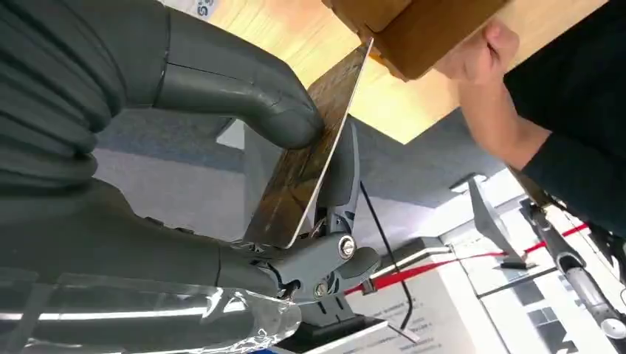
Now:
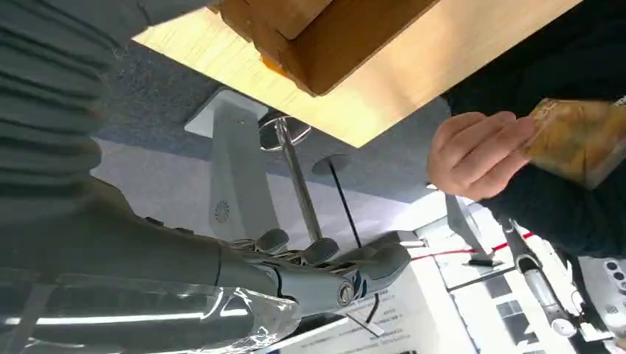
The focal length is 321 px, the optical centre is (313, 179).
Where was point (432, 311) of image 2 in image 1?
[463, 319]
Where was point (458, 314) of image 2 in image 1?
[491, 322]
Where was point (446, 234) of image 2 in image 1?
[471, 239]
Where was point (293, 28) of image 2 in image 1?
[381, 22]
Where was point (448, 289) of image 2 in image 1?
[478, 295]
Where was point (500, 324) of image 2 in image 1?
[534, 334]
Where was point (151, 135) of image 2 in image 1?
[185, 149]
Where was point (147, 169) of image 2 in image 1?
[180, 182]
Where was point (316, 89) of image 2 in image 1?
[408, 75]
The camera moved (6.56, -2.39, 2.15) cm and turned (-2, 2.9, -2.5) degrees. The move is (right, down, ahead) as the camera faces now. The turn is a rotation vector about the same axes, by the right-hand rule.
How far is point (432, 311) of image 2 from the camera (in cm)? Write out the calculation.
In image 1: (463, 319)
Lens distortion: small
With the camera's turn undone = (463, 319) rotated by (2, -2.9, 2.5) degrees = (436, 309)
Disparity in x = 436 − 432 = 4 px, too small to triangulate
Estimated depth ≈ 455.0 cm
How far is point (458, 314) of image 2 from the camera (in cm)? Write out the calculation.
In image 1: (491, 322)
Lens distortion: small
With the camera's turn undone = (491, 322) rotated by (2, -2.9, 2.5) degrees = (462, 312)
Disparity in x = 462 − 458 = 4 px, too small to triangulate
Estimated depth ≈ 499.6 cm
